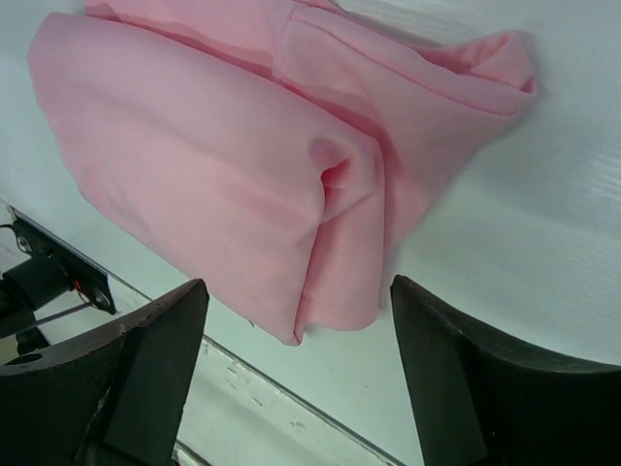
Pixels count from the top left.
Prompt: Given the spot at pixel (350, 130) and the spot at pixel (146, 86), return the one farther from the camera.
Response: The spot at pixel (146, 86)

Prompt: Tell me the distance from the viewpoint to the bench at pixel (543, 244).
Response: ~17.2cm

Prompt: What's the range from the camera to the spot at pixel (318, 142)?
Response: ~17.0cm

